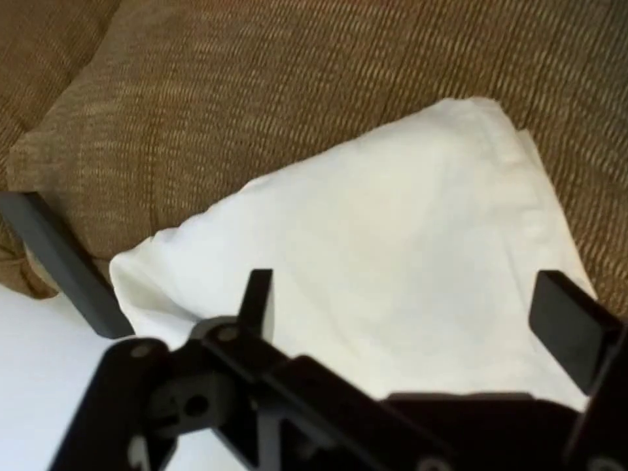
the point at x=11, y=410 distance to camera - 52.7 centimeters.
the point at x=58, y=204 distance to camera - 40.0 centimeters.
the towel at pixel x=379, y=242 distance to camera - 25.1 centimeters.
